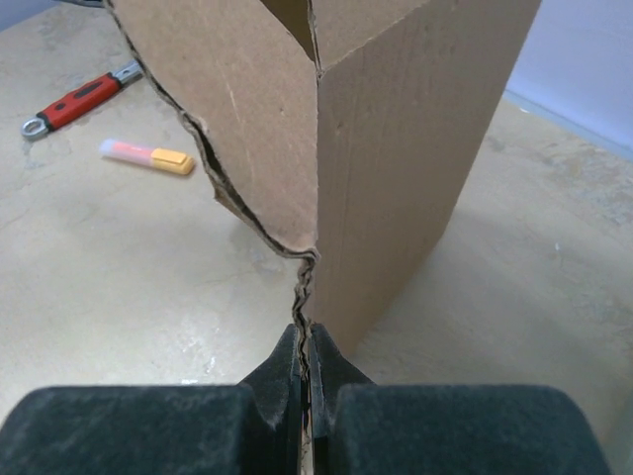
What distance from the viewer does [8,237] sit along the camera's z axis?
449 millimetres

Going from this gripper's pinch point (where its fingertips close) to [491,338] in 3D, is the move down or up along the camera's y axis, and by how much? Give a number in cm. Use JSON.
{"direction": "down", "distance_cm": 5.6}

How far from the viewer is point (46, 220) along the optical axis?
458 millimetres

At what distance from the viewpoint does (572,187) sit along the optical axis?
0.435 metres

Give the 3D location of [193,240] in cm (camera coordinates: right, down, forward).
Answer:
(-12.4, 0.4, 43.0)

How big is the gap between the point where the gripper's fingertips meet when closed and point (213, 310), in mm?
259

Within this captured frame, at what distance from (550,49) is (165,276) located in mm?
480

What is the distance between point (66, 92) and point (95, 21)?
0.171m

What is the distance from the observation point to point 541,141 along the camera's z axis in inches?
18.56

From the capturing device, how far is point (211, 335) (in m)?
0.375

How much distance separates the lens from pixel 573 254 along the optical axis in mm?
394

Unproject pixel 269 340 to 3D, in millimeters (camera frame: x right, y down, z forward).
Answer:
(-41, 89, 369)

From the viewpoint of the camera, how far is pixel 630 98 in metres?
0.449

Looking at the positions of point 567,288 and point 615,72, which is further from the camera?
point 615,72

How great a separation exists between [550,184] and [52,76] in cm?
65.4

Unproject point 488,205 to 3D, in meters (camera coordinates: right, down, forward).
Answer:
(0.171, -0.032, 0.430)

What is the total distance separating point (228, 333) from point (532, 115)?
41.2cm

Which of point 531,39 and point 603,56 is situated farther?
point 531,39

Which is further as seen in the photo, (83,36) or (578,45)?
(83,36)

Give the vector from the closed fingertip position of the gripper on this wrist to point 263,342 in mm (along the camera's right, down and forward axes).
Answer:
(-42, 62, 220)

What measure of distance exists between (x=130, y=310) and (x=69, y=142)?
261 millimetres

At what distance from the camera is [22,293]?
16.17 inches

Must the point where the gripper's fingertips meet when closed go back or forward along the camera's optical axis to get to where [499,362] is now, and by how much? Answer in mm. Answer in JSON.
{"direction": "forward", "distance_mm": 198}

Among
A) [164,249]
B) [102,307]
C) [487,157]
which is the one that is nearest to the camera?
[102,307]

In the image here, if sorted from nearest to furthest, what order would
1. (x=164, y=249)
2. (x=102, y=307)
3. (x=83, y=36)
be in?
1. (x=102, y=307)
2. (x=164, y=249)
3. (x=83, y=36)

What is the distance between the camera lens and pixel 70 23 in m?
0.672

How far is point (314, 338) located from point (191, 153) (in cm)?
42.2
